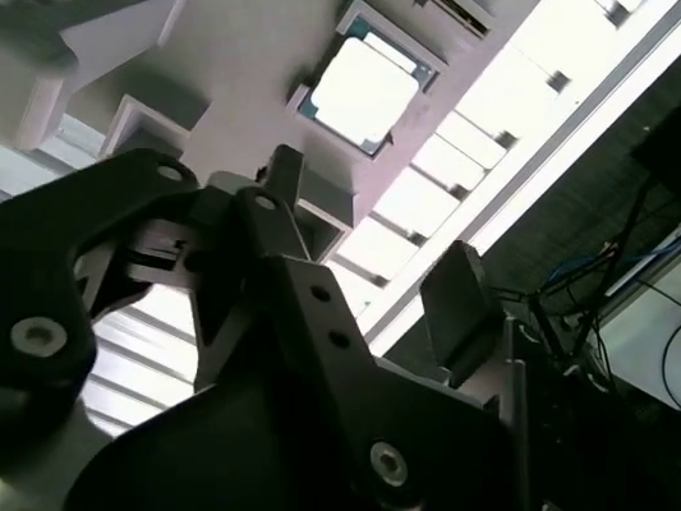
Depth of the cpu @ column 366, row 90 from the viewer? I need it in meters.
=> 0.247
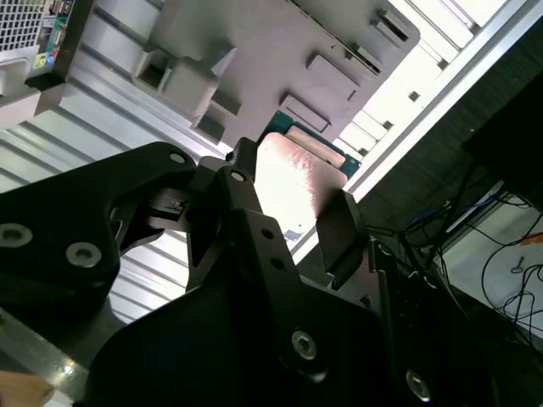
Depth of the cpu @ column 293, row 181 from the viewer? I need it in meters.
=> 0.152
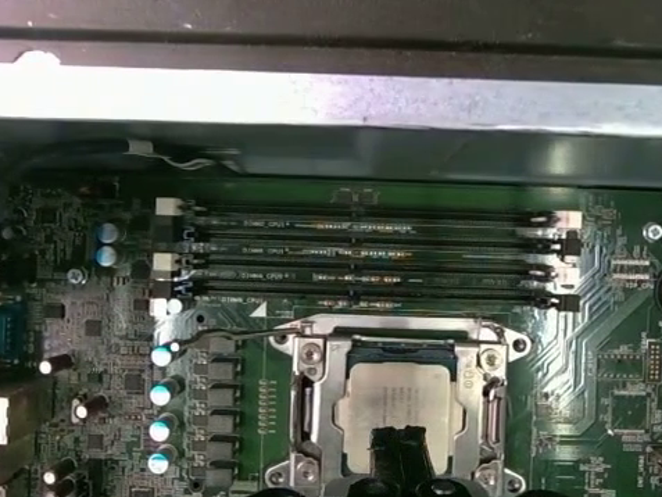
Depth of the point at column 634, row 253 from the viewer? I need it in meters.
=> 0.213
